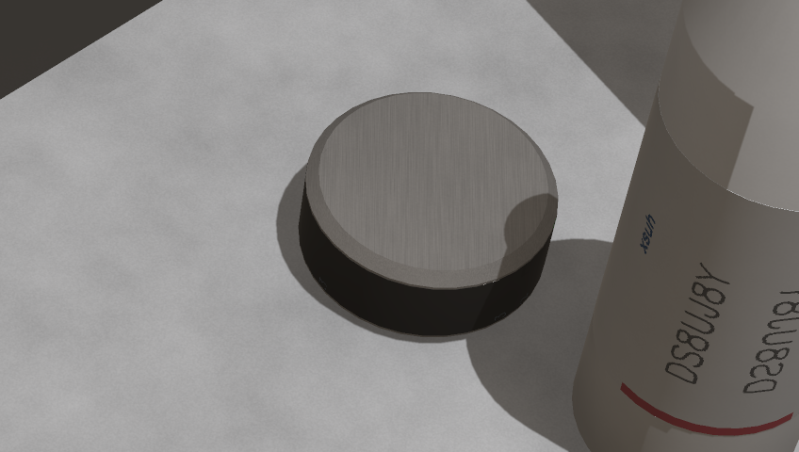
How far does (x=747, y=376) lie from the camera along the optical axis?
823 millimetres

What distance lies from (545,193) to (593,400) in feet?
0.25

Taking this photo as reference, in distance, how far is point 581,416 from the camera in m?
0.89

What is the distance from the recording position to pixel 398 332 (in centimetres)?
90.2

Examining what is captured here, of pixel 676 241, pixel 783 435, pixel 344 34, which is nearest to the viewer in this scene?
pixel 676 241

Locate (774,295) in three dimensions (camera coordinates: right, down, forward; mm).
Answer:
(109, 20, 792)

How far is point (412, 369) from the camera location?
0.90 meters

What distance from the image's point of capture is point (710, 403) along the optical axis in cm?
83.5

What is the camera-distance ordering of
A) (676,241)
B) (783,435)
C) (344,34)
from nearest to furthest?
(676,241), (783,435), (344,34)

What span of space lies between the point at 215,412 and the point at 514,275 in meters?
0.11

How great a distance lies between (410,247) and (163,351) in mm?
88

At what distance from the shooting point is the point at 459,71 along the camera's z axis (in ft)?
3.24

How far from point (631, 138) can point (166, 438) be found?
0.21 metres

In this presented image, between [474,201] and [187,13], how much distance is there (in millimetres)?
150

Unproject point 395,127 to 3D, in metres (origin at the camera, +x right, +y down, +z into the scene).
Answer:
(-0.001, -0.033, 0.918)

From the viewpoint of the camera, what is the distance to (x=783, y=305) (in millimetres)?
796

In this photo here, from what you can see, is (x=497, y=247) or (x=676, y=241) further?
(x=497, y=247)

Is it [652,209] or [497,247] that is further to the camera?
[497,247]

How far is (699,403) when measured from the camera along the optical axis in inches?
32.90

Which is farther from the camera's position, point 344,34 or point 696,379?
point 344,34

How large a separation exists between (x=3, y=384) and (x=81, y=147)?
0.10 meters

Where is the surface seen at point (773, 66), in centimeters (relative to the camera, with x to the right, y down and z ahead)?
(10.0, -4.3, 73.1)

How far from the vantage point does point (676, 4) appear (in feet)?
3.35
